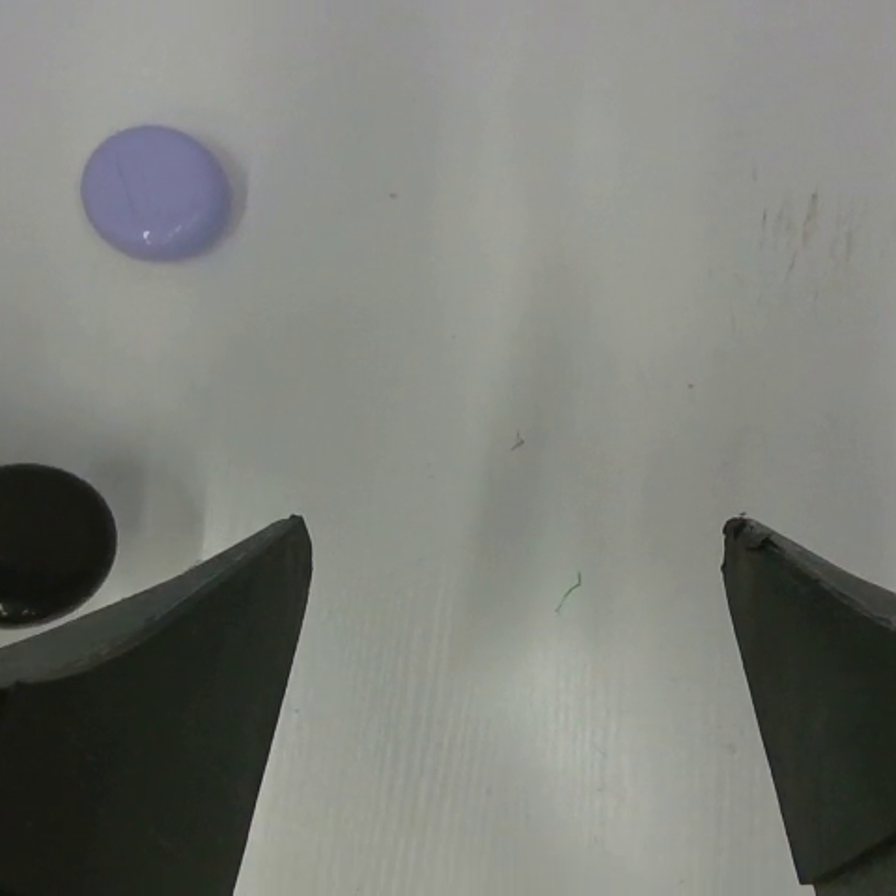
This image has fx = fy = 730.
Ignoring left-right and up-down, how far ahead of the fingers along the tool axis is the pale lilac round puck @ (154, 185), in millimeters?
153 mm

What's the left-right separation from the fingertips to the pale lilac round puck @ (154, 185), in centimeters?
12.8 cm left

